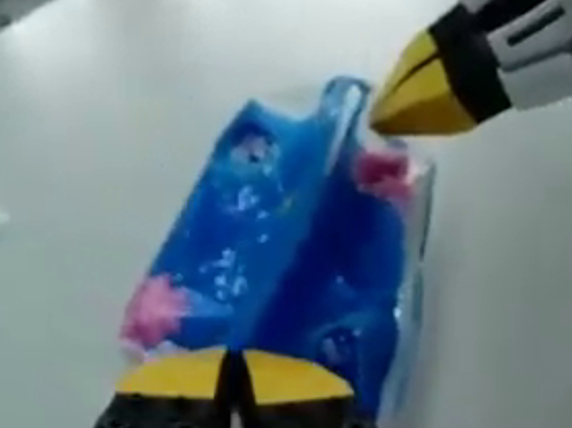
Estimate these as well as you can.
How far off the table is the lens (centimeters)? 19.9
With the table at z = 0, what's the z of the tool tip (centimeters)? 8.4
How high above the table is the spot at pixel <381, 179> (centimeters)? 6.9
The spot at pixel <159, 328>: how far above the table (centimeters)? 7.6
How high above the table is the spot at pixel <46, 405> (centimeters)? 0.0
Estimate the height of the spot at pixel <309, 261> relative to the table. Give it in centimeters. 8.1
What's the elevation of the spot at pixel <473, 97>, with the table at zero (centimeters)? 11.1
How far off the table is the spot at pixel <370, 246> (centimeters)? 6.9
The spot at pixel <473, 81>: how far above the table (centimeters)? 11.6
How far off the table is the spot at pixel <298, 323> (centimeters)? 7.6
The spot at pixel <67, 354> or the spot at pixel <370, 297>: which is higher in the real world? spot at pixel <370, 297>
